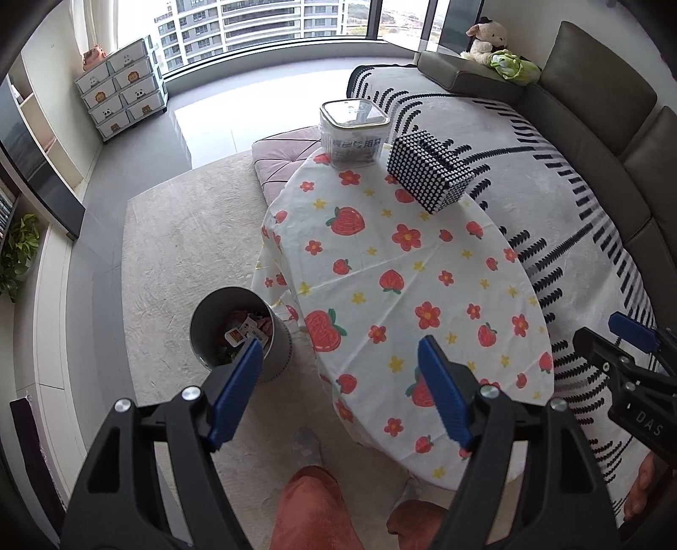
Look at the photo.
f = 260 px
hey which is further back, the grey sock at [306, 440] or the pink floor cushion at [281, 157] pink floor cushion
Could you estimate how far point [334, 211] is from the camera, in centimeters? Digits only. 57.2
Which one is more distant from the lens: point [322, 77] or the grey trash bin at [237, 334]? point [322, 77]
